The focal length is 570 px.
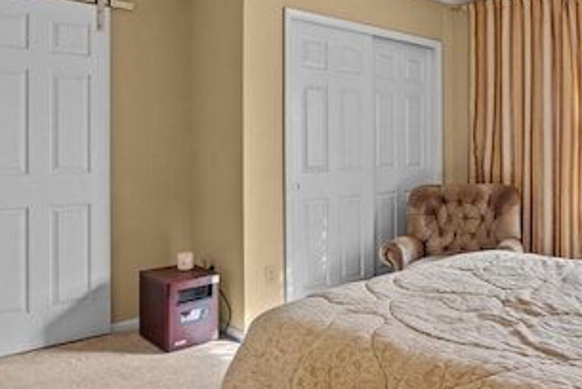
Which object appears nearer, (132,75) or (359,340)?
(359,340)

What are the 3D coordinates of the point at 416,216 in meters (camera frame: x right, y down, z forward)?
(0.93, 0.16, 4.06)

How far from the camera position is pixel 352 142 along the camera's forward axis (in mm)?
4140

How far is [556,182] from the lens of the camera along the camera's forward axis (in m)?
3.87

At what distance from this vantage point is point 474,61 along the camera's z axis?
4429mm

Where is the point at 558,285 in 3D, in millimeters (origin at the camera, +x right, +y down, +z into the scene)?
(1122, 385, 2236)

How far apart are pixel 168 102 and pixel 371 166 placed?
1503 mm

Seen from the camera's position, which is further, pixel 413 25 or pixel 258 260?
pixel 413 25

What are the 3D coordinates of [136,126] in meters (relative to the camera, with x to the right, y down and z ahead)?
(-0.99, -0.47, 4.06)

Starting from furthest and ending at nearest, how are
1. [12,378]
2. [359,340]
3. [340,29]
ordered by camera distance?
1. [340,29]
2. [12,378]
3. [359,340]

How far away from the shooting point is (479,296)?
2.12 meters

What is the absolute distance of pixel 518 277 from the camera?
2.38 m

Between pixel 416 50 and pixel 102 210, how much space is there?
8.60 feet

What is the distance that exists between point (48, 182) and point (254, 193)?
1.21m

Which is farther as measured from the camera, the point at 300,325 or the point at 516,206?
the point at 516,206

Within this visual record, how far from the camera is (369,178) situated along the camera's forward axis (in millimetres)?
4249

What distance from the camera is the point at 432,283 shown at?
7.64ft

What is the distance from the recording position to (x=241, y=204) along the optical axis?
366 cm

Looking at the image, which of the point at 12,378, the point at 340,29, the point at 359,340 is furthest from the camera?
the point at 340,29

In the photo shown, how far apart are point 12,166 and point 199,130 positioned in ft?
3.58

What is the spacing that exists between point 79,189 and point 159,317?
0.94 meters

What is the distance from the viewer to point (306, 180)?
3920 mm

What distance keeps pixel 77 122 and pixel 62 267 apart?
89cm
